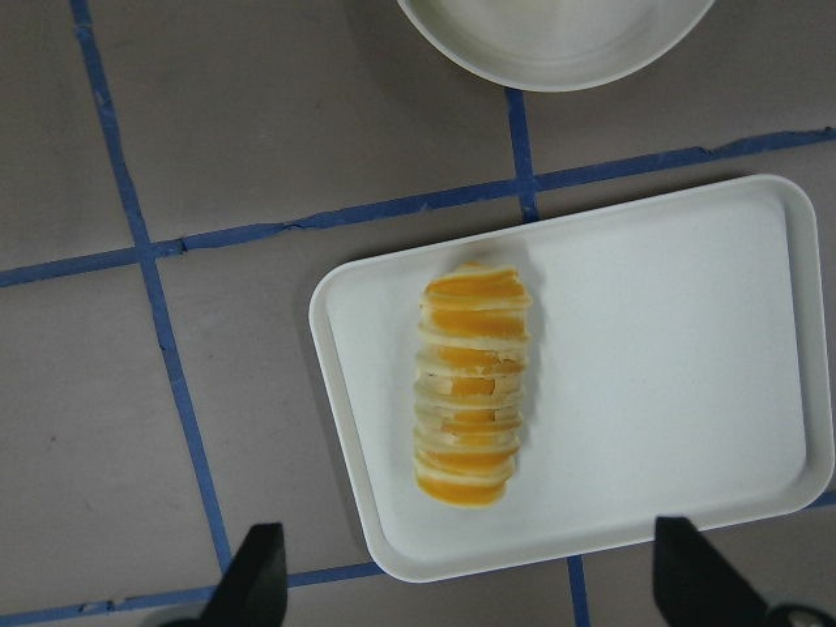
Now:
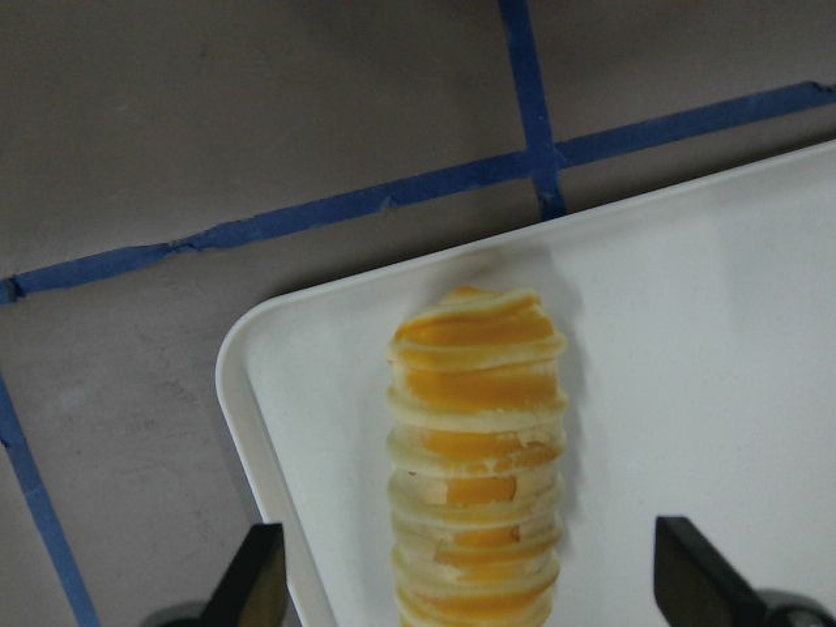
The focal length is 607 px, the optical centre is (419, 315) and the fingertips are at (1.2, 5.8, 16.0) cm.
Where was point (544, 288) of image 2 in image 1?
[521, 266]
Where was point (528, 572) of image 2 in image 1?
[499, 443]
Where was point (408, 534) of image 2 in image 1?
[425, 414]
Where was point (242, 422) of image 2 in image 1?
[322, 341]
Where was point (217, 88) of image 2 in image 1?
[324, 127]
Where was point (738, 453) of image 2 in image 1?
[643, 385]
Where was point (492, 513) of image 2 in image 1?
[478, 400]
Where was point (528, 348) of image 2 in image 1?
[507, 300]
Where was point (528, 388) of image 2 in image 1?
[505, 325]
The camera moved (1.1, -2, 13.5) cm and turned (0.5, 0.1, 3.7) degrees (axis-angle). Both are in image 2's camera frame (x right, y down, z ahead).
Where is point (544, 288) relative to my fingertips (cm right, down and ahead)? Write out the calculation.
Same point in image 1: (521, 266)
Lens distortion: small
Corrected for the turn = (521, 266) rotated by (-0.5, -0.1, -3.7) degrees = (517, 265)
Disparity in x = 517 - 544 = -27 px
Pixels from centre = 517 - 419 = 98 px
Depth = (focal length * move right - pixels from centre * move ahead) / disparity = (607 * 1.1 - 98 * 13.5) / (-27) = (667.7 - 1323) / (-27) = -655.3 / (-27) = 24.3 cm
Right of the camera = (x - centre x) * depth / focal length = (544 - 419) * 24.3 / 607 = 5.0 cm
Down from the camera = (y - centre y) * depth / focal length = (288 - 315) * 24.3 / 607 = -1.1 cm
From the fingertips = (right, down, depth) - fingertips = (5.0, -1.1, 24.3) - (1.2, 5.8, 16.0) = (3.8, -6.9, 8.3) cm
Between the fingers? no
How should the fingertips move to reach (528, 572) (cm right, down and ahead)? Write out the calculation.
Same point in image 1: (499, 443)
Lens distortion: small
Corrected for the turn = (499, 443) rotated by (-0.5, -0.1, -3.7) degrees = (506, 443)
Disparity in y = 443 - 572 = -129 px
Pixels from centre = 443 - 315 = 128 px
Depth = (focal length * move down - pixels from centre * move ahead) / disparity = (607 * (-2) - 128 * 13.5) / (-129) = (-1214 - 1728) / (-129) = -2942 / (-129) = 22.8 cm
Right of the camera = (x - centre x) * depth / focal length = (528 - 419) * 22.8 / 607 = 4.1 cm
Down from the camera = (y - centre y) * depth / focal length = (572 - 315) * 22.8 / 607 = 9.7 cm
From the fingertips = (right, down, depth) - fingertips = (4.1, 9.7, 22.8) - (1.2, 5.8, 16.0) = (2.9, 3.9, 6.8) cm
Between the fingers? no
